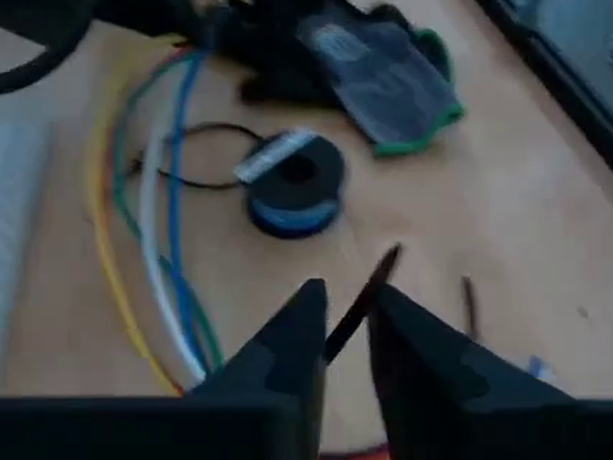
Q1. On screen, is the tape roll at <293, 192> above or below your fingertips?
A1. Above

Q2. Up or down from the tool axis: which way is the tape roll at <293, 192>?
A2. Down

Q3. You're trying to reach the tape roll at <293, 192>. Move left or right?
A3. Left

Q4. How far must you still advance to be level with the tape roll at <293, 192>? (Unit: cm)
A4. 19.1 centimetres

